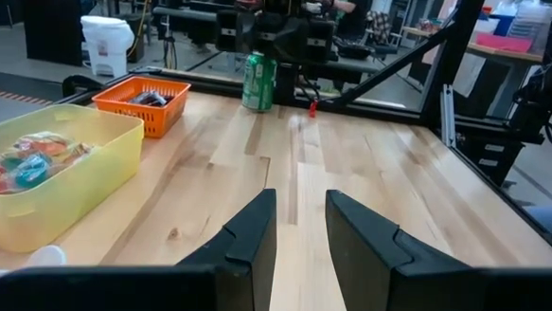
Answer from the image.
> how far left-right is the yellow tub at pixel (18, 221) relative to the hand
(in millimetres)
Left by 217 millimetres.
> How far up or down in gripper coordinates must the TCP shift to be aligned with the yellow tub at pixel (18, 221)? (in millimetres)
Down by 83 millimetres.
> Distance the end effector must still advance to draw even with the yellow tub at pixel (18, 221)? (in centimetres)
Around 11.3 centimetres.
